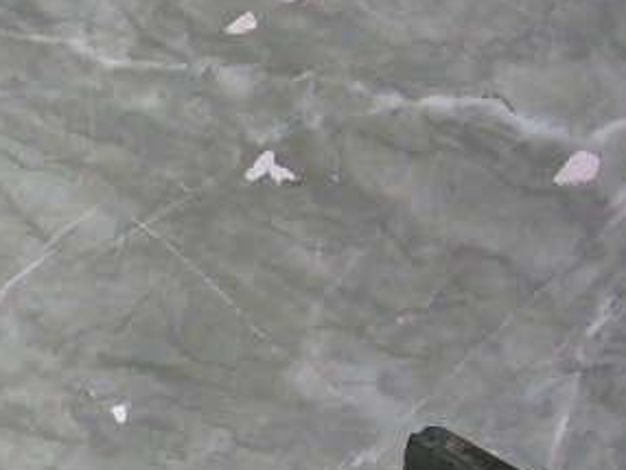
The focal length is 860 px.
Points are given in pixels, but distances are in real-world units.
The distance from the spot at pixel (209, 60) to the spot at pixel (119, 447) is 0.094 m.
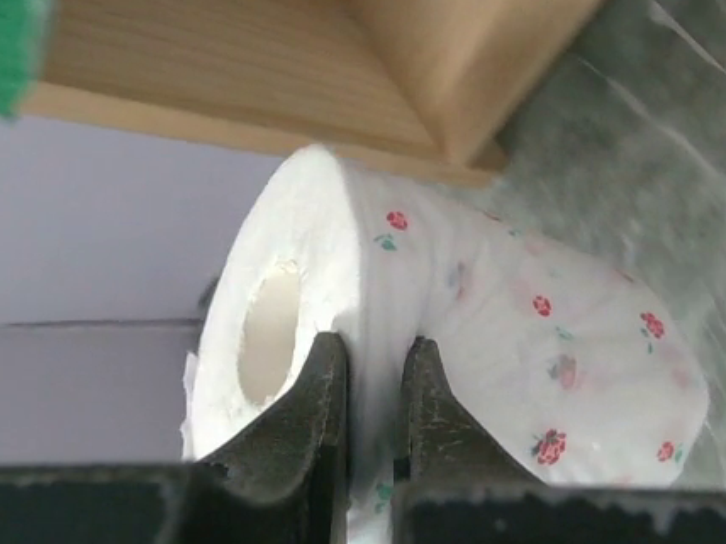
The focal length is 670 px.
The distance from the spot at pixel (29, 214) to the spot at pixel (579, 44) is 0.423 m.
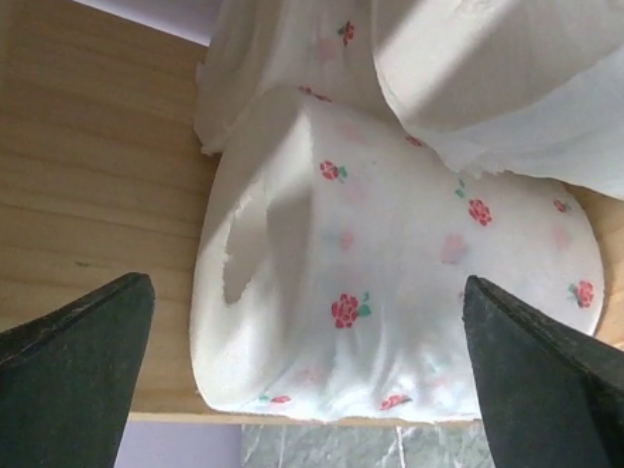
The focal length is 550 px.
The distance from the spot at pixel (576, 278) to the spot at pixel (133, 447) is 0.524 m.
